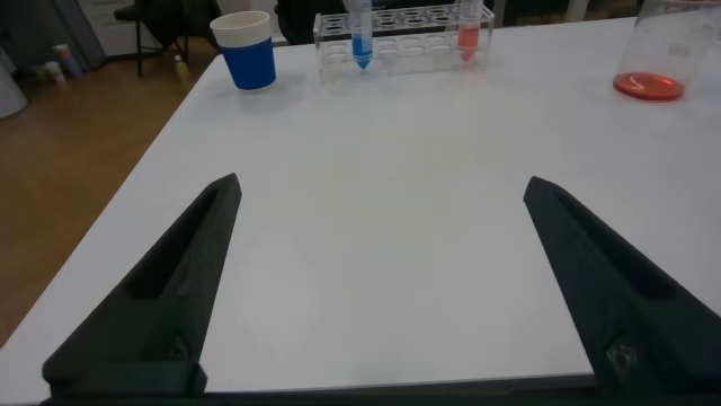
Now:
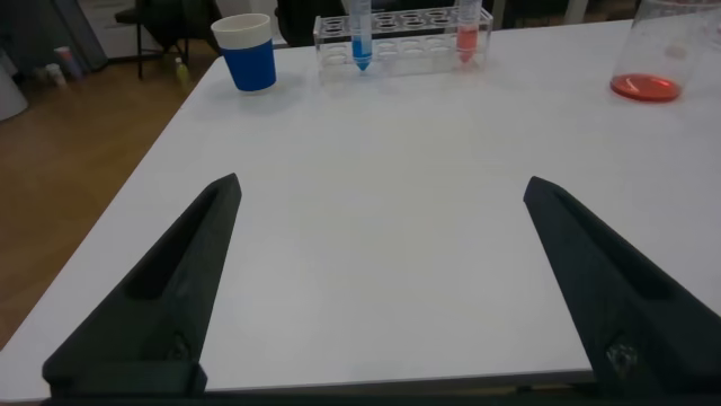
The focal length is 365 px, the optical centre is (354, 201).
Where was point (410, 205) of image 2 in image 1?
[411, 205]
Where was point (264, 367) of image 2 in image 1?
[263, 369]
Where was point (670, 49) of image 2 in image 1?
[674, 47]
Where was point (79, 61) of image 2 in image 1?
[78, 59]
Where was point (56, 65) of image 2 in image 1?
[56, 63]
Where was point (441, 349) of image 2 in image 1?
[442, 351]
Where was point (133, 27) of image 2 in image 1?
[132, 25]
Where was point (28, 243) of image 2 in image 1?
[28, 241]
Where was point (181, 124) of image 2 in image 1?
[181, 123]
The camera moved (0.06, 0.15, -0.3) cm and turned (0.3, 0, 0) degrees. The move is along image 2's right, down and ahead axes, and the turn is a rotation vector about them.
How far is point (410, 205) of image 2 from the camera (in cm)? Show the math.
Same point in image 1: (411, 205)
Lens distortion: small
Without the rotation = (411, 205) rotated by (-0.3, 0, 0) degrees = (411, 207)
Shift in y = 207 − 205 = 2 px, too small to triangulate
Depth ≈ 32.5 cm
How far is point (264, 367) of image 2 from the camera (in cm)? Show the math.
Same point in image 1: (263, 369)
Lens distortion: small
Without the rotation = (263, 369) rotated by (-0.3, 0, 0) degrees = (263, 371)
Shift in y = 371 − 367 = 4 px, too small to triangulate
Depth ≈ 22.8 cm
